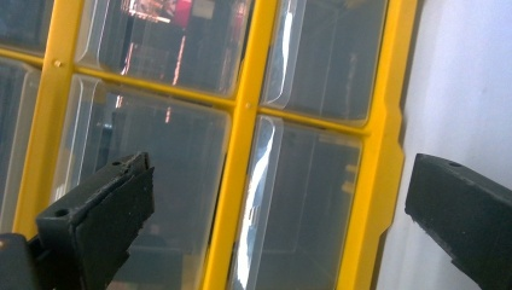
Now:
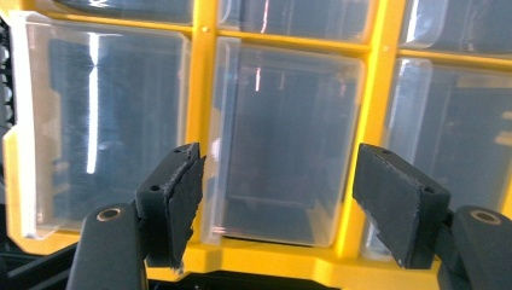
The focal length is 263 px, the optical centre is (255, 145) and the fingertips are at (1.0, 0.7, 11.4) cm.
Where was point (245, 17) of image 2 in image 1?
[107, 58]
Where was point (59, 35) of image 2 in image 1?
out of view
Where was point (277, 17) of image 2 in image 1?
[143, 63]
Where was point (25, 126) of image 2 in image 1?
out of view
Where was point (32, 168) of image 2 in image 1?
out of view
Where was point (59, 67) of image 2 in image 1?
out of view
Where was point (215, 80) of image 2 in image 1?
[67, 120]
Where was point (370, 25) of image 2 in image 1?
[236, 83]
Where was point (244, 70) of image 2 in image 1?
[103, 112]
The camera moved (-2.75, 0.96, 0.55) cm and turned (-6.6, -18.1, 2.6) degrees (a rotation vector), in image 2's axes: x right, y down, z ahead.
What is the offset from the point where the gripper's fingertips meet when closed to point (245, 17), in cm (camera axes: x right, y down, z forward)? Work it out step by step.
Match in image 1: (107, 58)
Lens distortion: small
Corrected for the turn = (107, 58) rotated by (6.6, 18.1, -2.6) degrees = (195, 40)
Disparity in x = 195 - 245 = -50 px
Pixels from centre = 195 - 255 = -60 px
Depth = (focal length × move right - pixels from centre × move ahead) / disparity = (263 × (-2.75) - (-60) × 0.55) / (-50) = (-723.25 - (-33)) / (-50) = -690.25 / (-50) = 13.8 cm
Right of the camera = (x - centre x) × depth / focal length = (245 - 255) × 13.8 / 263 = -0.5 cm
Down from the camera = (y - centre y) × depth / focal length = (17 - 145) × 13.8 / 263 = -6.7 cm
Offset = (right, down, depth) - fingertips = (-0.5, -6.7, 13.8) - (1.0, 0.7, 11.4) = (-1.5, -7.4, 2.4) cm
Between the fingers? no
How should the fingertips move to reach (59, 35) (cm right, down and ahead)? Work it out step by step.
Match in image 1: out of view, so can't triangulate
Depth ≈ 13.7 cm
Right of the camera = (x - centre x) × depth / focal length = (59 - 255) × 13.7 / 263 = -10.2 cm
Down from the camera = (y - centre y) × depth / focal length = (35 - 145) × 13.7 / 263 = -5.7 cm
Offset = (right, down, depth) - fingertips = (-10.2, -5.7, 13.7) - (1.0, 0.7, 11.4) = (-11.2, -6.4, 2.3) cm
Between the fingers? no
